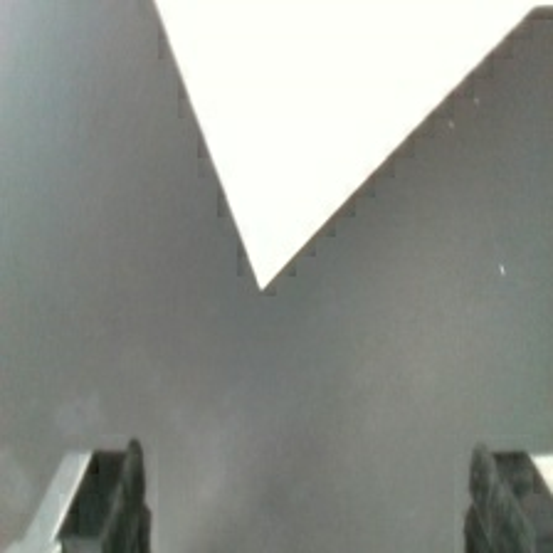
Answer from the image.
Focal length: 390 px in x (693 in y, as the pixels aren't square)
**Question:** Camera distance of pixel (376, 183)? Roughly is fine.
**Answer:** About 14 centimetres from the camera.

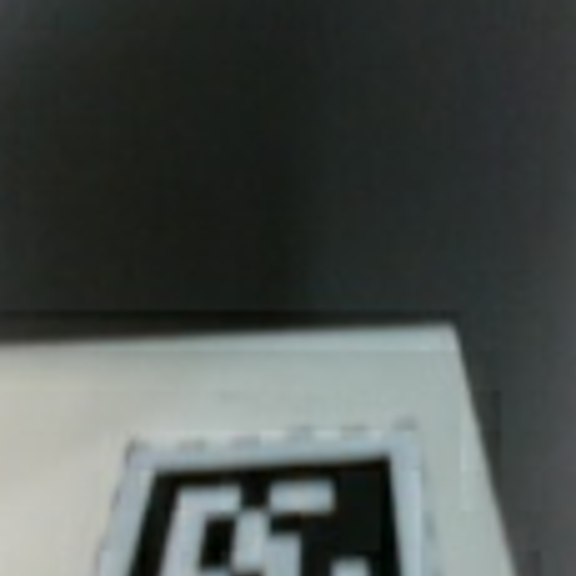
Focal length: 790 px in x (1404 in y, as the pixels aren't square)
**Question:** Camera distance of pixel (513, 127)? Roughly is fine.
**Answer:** About 12 centimetres from the camera.

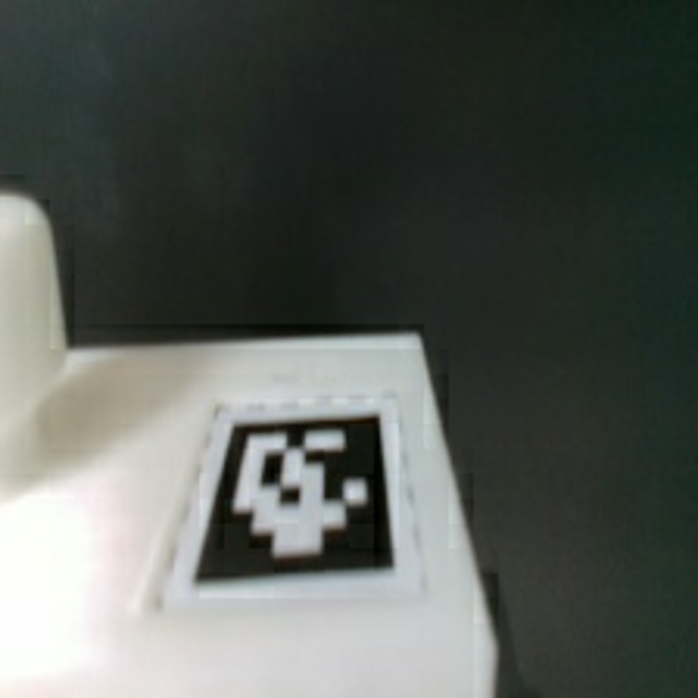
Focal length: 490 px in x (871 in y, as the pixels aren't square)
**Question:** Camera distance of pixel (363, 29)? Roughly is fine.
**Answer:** About 12 centimetres from the camera.

